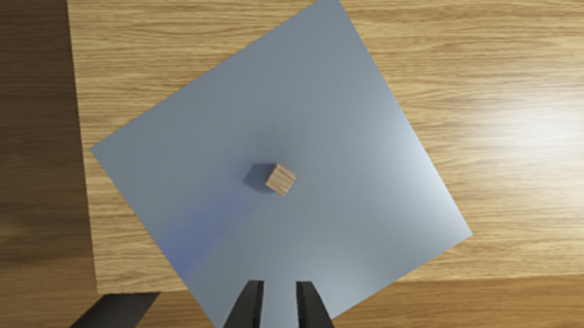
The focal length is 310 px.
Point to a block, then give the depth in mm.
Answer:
(280, 179), 409 mm

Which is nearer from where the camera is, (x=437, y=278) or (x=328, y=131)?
(x=328, y=131)

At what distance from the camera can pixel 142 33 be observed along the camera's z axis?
0.412 m

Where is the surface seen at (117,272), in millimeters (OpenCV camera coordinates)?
(-255, 158, 443)

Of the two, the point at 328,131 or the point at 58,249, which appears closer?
the point at 328,131

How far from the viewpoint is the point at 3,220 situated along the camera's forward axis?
1178mm

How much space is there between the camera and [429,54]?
17.10 inches

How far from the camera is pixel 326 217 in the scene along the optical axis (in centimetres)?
44.9

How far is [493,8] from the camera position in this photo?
0.432 metres

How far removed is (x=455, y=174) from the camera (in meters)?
0.453

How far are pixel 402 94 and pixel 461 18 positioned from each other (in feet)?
0.419

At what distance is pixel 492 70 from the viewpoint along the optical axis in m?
0.441

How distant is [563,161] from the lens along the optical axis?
459 mm

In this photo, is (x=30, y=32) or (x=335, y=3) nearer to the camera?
(x=335, y=3)

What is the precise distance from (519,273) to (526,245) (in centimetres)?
4.3

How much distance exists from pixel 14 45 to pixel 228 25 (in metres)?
1.196

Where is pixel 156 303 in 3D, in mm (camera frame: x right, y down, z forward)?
(-553, 571, 1241)

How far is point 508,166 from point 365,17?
0.295 meters
